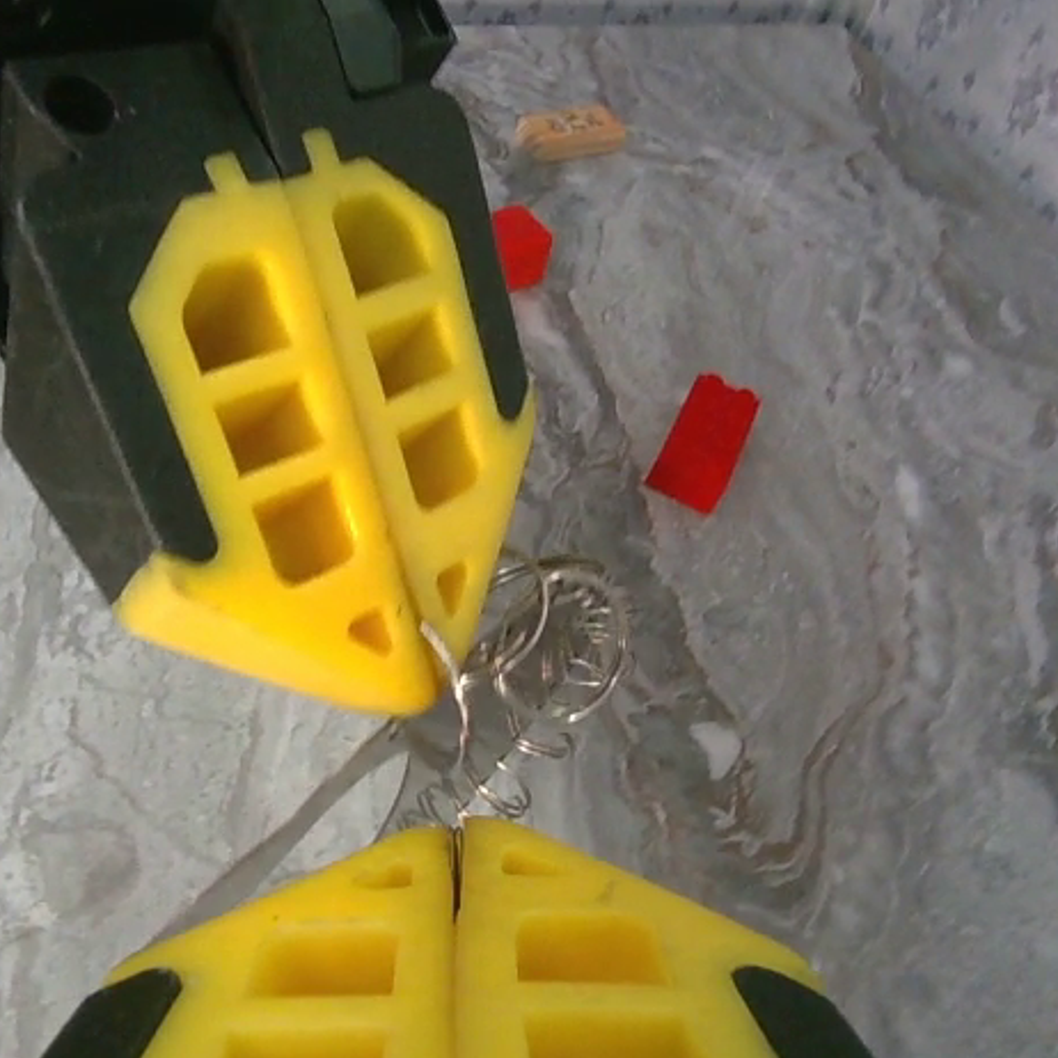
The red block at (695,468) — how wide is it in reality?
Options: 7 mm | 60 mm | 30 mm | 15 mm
30 mm
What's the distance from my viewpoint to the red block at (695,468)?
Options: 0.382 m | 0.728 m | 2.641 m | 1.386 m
0.382 m
